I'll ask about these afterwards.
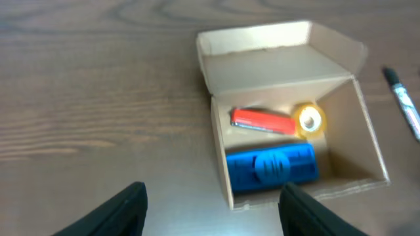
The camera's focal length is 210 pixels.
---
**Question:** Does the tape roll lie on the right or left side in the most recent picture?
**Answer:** right

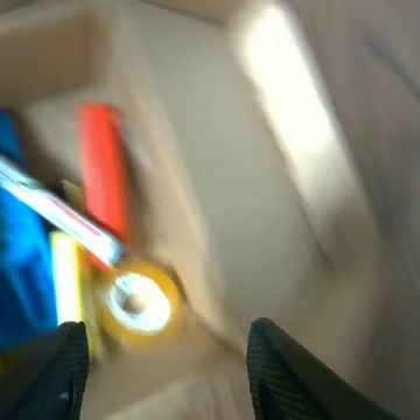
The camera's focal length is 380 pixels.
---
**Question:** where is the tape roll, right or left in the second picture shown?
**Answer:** left

